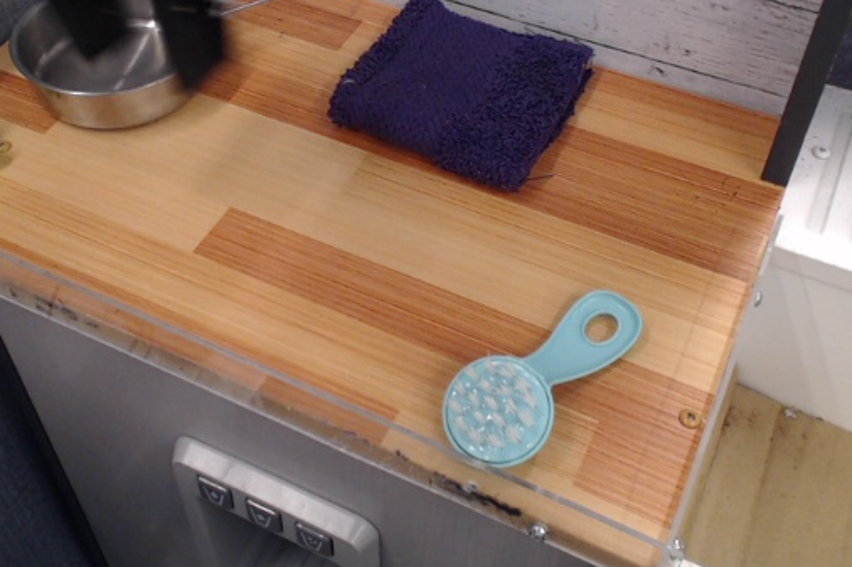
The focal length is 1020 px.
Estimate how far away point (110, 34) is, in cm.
42.5
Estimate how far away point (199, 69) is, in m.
0.383
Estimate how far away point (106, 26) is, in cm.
42.3
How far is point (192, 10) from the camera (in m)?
0.366
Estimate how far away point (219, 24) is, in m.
0.393
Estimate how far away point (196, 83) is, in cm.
38.8
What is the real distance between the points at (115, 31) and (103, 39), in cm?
0.7
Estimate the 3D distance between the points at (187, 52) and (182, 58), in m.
0.005
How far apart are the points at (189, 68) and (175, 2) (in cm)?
3.0
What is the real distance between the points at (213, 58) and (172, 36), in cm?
2.7
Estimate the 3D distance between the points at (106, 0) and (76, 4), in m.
0.016
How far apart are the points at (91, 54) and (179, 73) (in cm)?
5.5
